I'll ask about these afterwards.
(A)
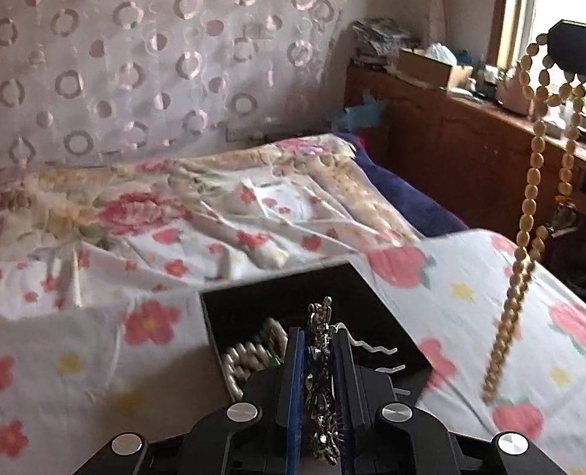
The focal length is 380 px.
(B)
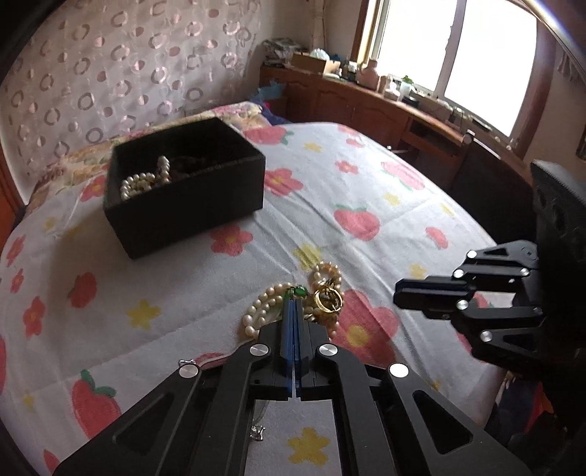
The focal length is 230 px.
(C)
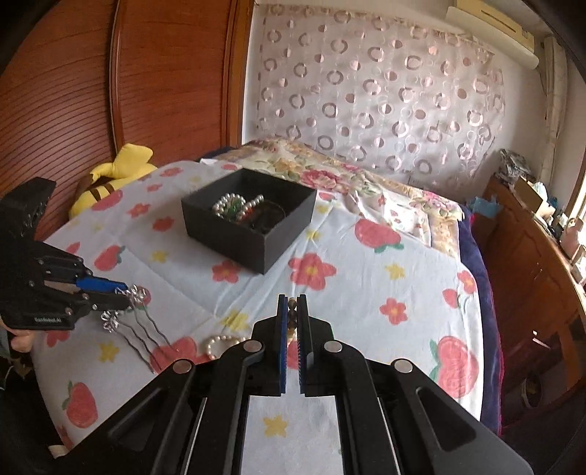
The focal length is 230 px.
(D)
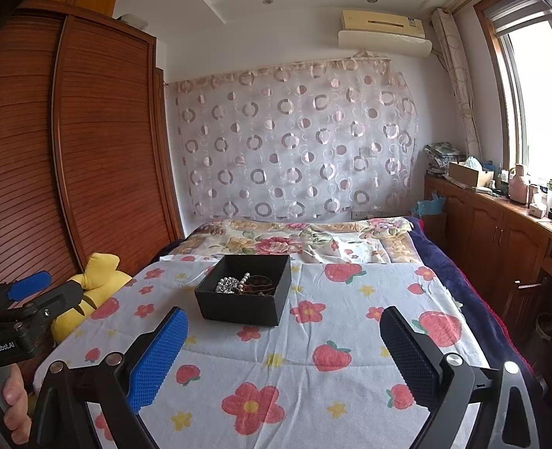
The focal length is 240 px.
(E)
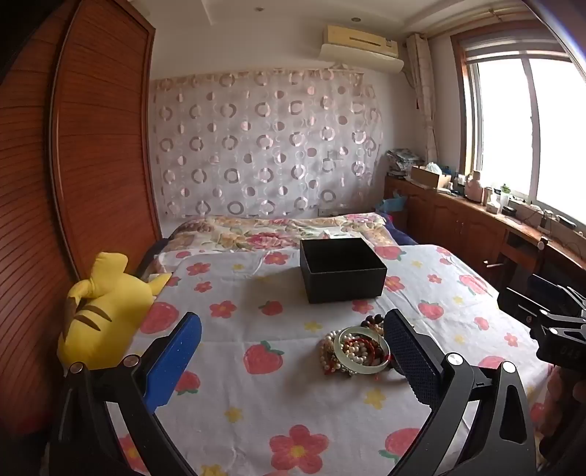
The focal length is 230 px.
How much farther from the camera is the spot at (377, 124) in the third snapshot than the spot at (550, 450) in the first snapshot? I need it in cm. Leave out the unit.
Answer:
143.2
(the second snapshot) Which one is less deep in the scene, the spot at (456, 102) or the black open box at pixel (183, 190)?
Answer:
black open box at pixel (183, 190)
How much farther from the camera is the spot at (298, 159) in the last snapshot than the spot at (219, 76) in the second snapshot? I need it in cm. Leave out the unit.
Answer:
58.2
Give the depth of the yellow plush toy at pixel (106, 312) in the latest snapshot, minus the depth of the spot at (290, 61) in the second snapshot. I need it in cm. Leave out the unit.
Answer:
-96.4
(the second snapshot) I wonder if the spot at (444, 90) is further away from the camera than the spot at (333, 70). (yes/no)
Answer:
No
